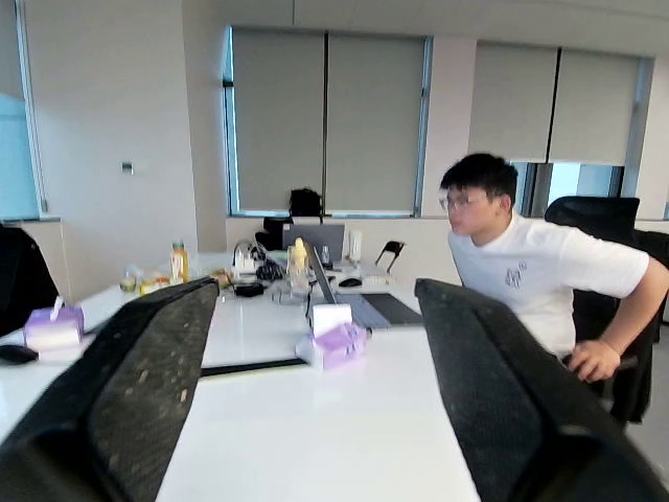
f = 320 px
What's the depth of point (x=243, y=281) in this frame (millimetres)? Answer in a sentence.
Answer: Relative to the camera, point (x=243, y=281) sits at a depth of 1215 mm.
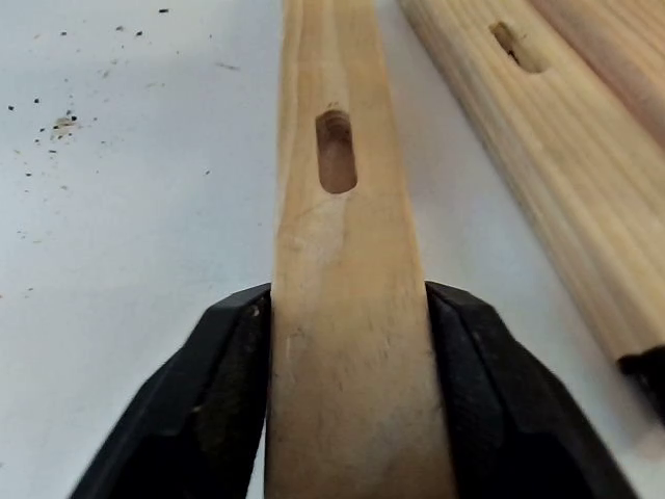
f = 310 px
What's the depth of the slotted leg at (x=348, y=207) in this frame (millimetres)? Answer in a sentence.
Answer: Relative to the camera, the slotted leg at (x=348, y=207) sits at a depth of 91 mm.
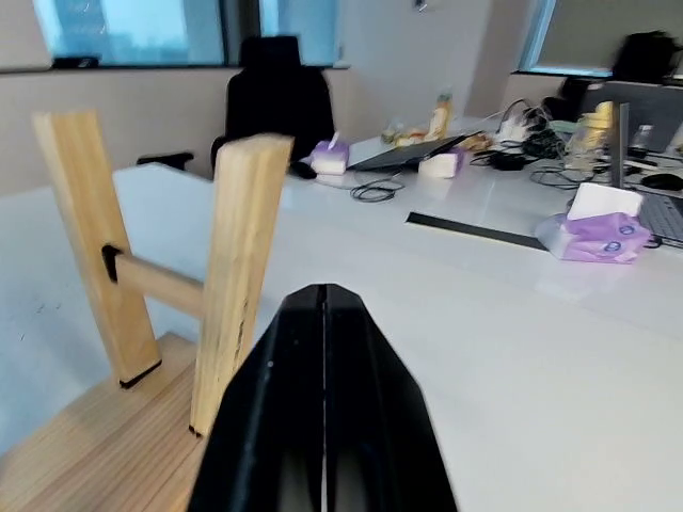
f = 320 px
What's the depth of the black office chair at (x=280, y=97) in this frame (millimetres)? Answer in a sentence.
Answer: Relative to the camera, the black office chair at (x=280, y=97) sits at a depth of 1404 mm.
